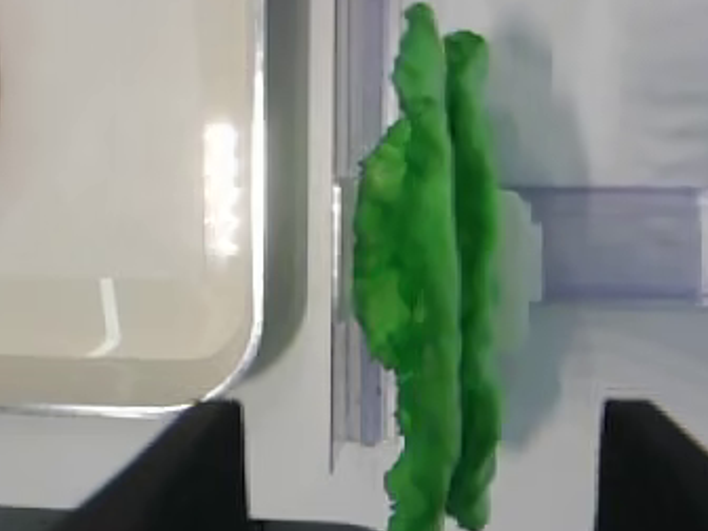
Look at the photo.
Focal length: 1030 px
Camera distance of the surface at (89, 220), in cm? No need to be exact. Close to 31 cm.
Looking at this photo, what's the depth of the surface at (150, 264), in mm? The camera is 312 mm from the surface at (150, 264).
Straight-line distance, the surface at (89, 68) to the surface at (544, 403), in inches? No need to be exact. Straight line: 7 in.
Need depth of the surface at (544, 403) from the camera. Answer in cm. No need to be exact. Around 30 cm.
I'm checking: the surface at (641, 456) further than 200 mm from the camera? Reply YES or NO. NO
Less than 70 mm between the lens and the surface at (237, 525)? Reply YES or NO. NO
